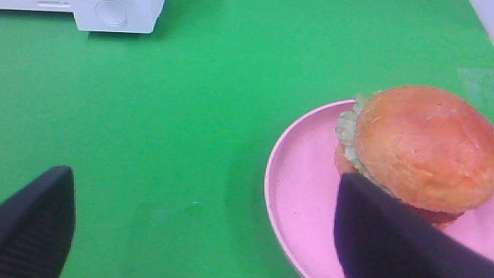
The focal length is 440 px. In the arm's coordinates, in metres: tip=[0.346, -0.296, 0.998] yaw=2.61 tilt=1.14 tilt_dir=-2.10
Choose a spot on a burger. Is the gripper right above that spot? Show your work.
Burger: at (423, 145)
Where the gripper would land: below the picture
Gap right in the picture: about 0.137 m
Gap up in the picture: about 0.108 m
Picture right, in the arm's axes = (cos(yaw), sin(yaw)) = (cos(2.61), sin(2.61)) = (-0.862, 0.507)
Picture up, in the arm's axes = (-sin(yaw), cos(yaw)) = (-0.507, -0.862)
Move = gap right * picture right + gap up * picture up = 0.137 * (-0.862, 0.507) + 0.108 * (-0.507, -0.862) = (-0.173, -0.024) m
New position = tip + move = (0.346, -0.296) + (-0.173, -0.024) = (0.173, -0.320) m
Distance to move = sqrt((-0.173)^2 + (-0.024)^2) = 0.175 m
Lined up (within 0.02 m)? 0.175 >= 0.02, so no
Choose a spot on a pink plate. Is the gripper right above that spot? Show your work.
Pink plate: at (299, 190)
Where the gripper would land: below the picture
Gap right in the picture: about 0.081 m
Gap up in the picture: about 0.142 m
Picture right, in the arm's axes = (cos(yaw), sin(yaw)) = (cos(2.61), sin(2.61)) = (-0.862, 0.507)
Picture up, in the arm's axes = (-sin(yaw), cos(yaw)) = (-0.507, -0.862)
Move = gap right * picture right + gap up * picture up = 0.081 * (-0.862, 0.507) + 0.142 * (-0.507, -0.862) = (-0.142, -0.081) m
New position = tip + move = (0.346, -0.296) + (-0.142, -0.081) = (0.204, -0.377) m
Distance to move = sqrt((-0.142)^2 + (-0.081)^2) = 0.163 m
Lined up (within 0.02 m)? 0.163 >= 0.02, so no
